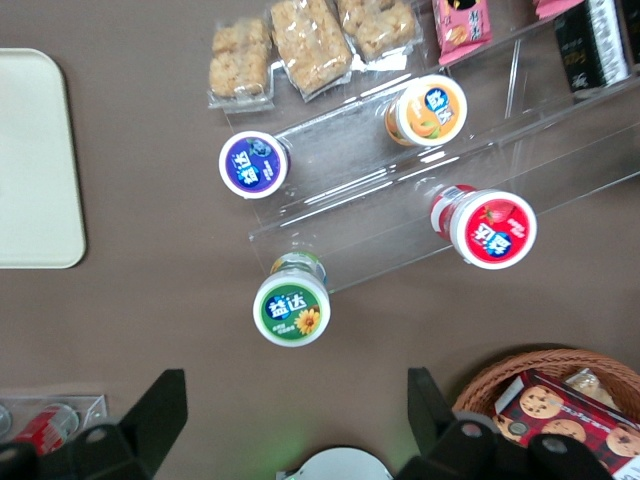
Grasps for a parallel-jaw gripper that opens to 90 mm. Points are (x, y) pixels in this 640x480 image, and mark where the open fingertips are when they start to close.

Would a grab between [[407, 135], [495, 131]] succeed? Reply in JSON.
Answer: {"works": false, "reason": "finger_hits_object"}

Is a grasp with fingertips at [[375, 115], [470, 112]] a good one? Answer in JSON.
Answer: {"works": true}

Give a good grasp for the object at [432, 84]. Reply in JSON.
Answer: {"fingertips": [[407, 73], [438, 156]]}

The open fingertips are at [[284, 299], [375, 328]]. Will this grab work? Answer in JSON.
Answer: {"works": false, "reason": "finger_hits_object"}

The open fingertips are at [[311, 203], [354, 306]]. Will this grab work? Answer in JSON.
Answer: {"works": false, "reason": "slips"}

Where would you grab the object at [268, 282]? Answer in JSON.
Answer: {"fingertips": [[247, 286], [342, 307]]}

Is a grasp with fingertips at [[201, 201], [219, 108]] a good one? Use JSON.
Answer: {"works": false, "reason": "slips"}

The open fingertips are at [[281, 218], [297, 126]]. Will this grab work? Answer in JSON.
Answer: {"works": false, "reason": "slips"}

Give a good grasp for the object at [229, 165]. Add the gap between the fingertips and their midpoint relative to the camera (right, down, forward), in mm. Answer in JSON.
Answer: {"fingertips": [[254, 120], [263, 207]], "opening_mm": 76, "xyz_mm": [-58, -67, 343]}

